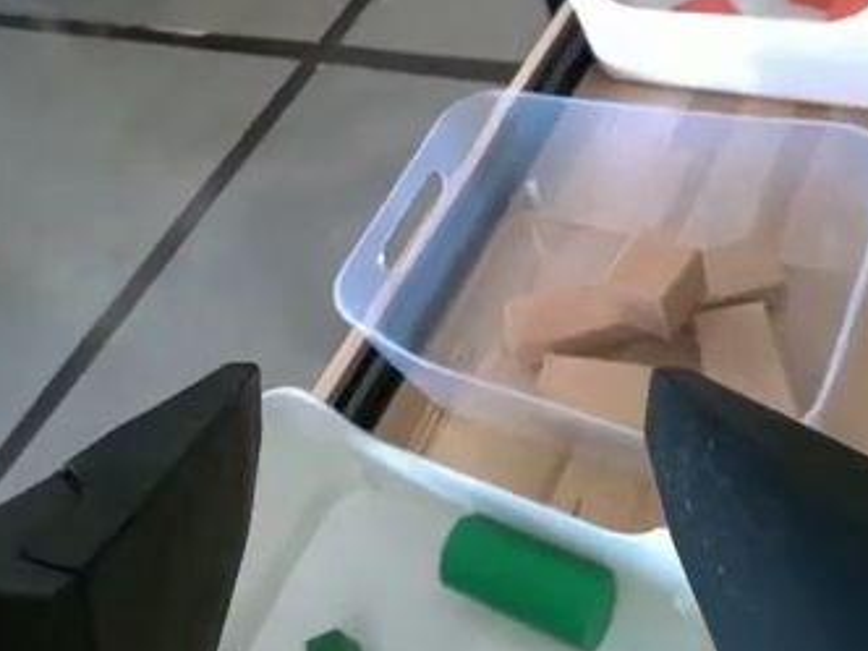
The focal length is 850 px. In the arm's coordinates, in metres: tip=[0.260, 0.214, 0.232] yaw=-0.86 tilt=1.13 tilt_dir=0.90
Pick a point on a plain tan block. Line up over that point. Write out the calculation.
Plain tan block: at (657, 270)
Spot straight below the gripper: below the picture
Gap right in the picture ≈ 0.027 m
Gap up in the picture ≈ 0.176 m
Picture right, in the arm's axes = (cos(yaw), sin(yaw)) = (cos(-0.86), sin(-0.86)) = (0.652, -0.758)
Picture up, in the arm's axes = (-sin(yaw), cos(yaw)) = (0.758, 0.652)
Move = gap right × picture right + gap up × picture up = 0.027 × (0.652, -0.758) + 0.176 × (0.758, 0.652) = (0.151, 0.094) m
Goal = tip + move = (0.260, 0.214) + (0.151, 0.094) = (0.411, 0.308) m
Length of the move = √(0.151² + 0.094²) = 0.178 m
Lined up to begin with (within 0.02 m)? 0.178 ≥ 0.02, so no
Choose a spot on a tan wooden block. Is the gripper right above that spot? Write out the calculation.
Tan wooden block: at (733, 330)
Spot straight below the gripper: below the picture
Gap right in the picture ≈ 0.050 m
Gap up in the picture ≈ 0.160 m
Picture right, in the arm's axes = (cos(yaw), sin(yaw)) = (cos(-0.86), sin(-0.86)) = (0.652, -0.758)
Picture up, in the arm's axes = (-sin(yaw), cos(yaw)) = (0.758, 0.652)
Move = gap right × picture right + gap up × picture up = 0.050 × (0.652, -0.758) + 0.160 × (0.758, 0.652) = (0.154, 0.066) m
Goal = tip + move = (0.260, 0.214) + (0.154, 0.066) = (0.414, 0.280) m
Length of the move = √(0.154² + 0.066²) = 0.168 m
Lined up (within 0.02 m)? 0.168 ≥ 0.02, so no
